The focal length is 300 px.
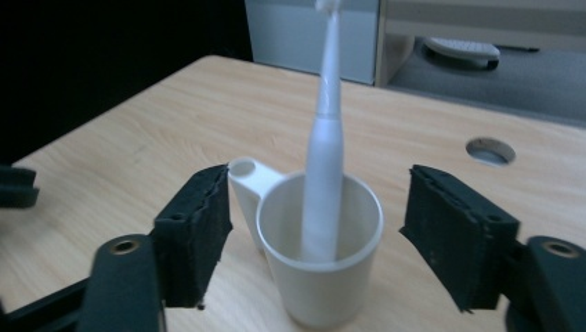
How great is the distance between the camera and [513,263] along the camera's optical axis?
0.066m

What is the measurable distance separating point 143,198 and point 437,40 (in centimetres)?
181.5

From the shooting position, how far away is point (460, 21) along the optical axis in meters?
1.159

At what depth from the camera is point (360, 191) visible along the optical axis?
19.4cm

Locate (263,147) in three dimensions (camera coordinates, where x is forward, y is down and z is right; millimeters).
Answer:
(387, -25, -37)

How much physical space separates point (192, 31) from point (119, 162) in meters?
1.178

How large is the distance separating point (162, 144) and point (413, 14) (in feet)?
3.996

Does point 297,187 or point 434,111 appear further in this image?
point 434,111

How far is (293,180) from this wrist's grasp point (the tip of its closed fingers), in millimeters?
91

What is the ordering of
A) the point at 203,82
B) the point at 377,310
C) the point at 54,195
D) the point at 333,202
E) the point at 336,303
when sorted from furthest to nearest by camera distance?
the point at 203,82, the point at 54,195, the point at 377,310, the point at 336,303, the point at 333,202

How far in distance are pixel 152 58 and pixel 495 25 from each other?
4.423 feet

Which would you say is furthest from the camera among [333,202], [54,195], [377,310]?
[54,195]

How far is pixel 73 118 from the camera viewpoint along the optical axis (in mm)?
1051

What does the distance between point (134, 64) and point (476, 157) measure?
1253 millimetres

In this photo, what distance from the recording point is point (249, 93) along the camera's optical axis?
49.5 centimetres

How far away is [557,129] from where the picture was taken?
1.152 feet

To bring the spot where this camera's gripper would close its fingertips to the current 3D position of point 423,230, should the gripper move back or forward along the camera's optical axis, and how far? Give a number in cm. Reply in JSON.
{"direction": "back", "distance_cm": 2.0}

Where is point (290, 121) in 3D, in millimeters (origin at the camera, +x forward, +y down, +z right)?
(424, -64, -1)

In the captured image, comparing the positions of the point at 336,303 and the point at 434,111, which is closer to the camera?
the point at 336,303

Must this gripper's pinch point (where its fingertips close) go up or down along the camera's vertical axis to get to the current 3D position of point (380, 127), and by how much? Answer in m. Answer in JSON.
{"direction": "up", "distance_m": 0.059}

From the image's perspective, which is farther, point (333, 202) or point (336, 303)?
point (336, 303)

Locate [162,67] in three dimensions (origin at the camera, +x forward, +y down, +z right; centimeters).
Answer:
(129.6, -43.3, -56.1)

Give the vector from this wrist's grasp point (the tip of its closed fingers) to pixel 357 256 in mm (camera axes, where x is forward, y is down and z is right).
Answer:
(45, 39, 25)

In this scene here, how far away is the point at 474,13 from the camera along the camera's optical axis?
1118 millimetres

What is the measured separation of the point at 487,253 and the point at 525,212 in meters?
0.270

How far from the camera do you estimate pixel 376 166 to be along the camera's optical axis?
1.114 feet

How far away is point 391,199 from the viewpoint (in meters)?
0.303
